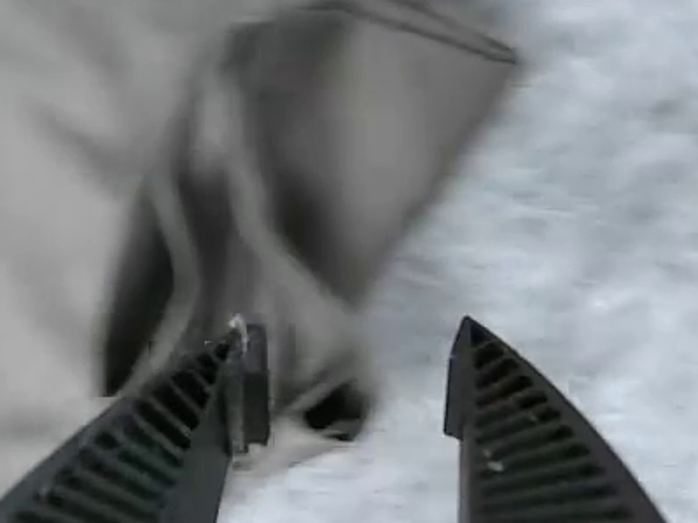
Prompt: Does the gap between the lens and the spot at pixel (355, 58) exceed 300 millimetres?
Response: no

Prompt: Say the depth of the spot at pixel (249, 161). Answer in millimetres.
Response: Roughly 189 millimetres.

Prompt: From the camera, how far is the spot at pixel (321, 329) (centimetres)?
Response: Its depth is about 19.8 centimetres.

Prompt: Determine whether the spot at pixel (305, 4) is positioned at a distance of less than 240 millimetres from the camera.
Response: yes

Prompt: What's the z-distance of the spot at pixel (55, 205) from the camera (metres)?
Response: 0.199 metres, roughly.

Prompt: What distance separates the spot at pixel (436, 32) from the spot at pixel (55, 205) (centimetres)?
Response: Estimated: 10.4 centimetres.

